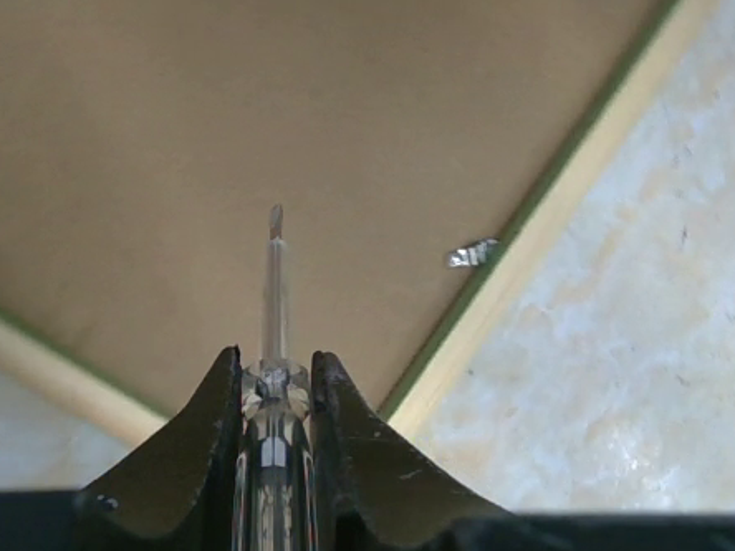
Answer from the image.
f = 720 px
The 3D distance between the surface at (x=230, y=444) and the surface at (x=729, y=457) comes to 14.2 inches.
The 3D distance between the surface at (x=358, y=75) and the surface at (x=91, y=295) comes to 5.2 inches.
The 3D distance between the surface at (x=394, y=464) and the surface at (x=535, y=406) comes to 10.4 inches.
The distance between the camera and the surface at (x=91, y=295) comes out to 10.2 inches.
